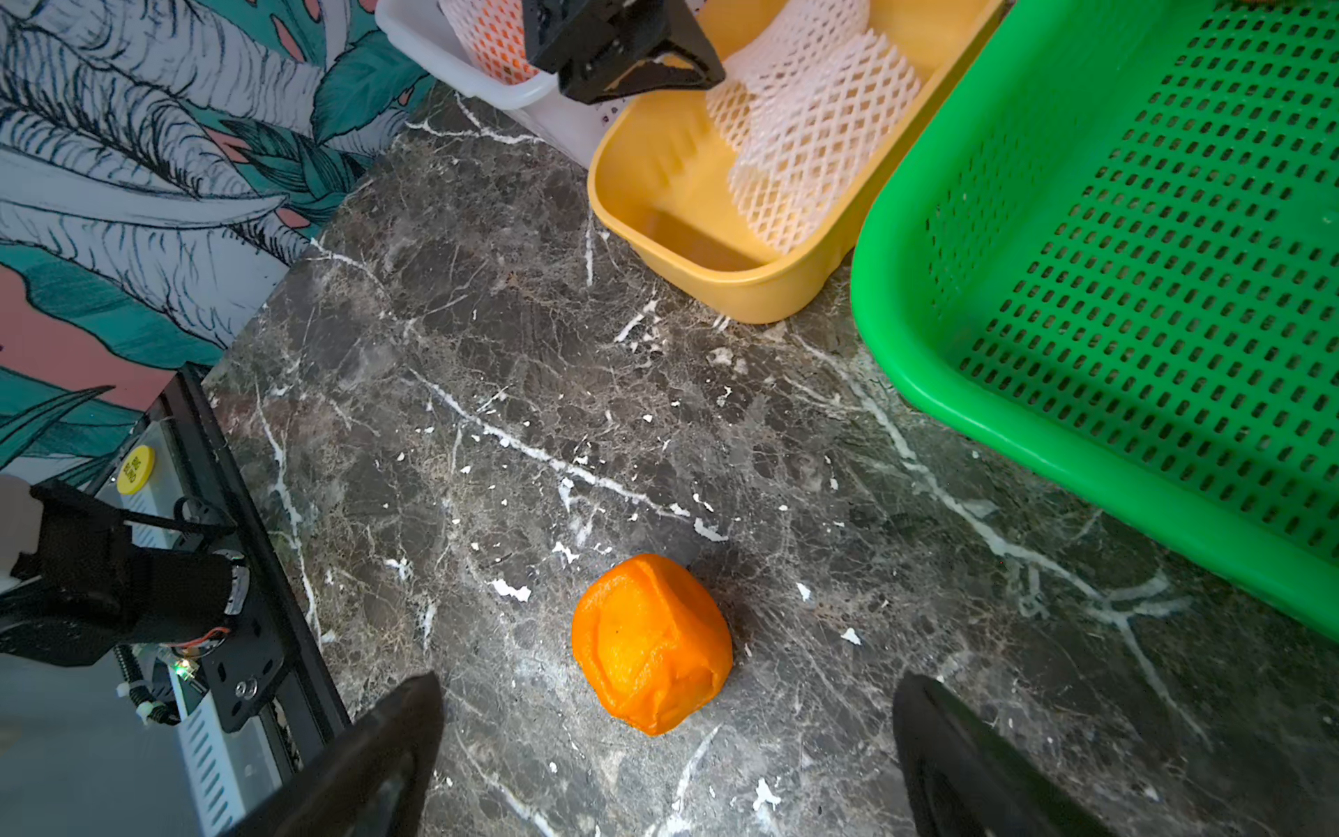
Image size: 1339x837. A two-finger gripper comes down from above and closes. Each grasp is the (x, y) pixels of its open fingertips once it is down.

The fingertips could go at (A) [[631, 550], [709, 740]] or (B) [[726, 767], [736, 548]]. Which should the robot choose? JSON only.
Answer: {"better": "A", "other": "slips"}

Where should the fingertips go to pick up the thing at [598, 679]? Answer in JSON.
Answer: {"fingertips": [[586, 693], [724, 573]]}

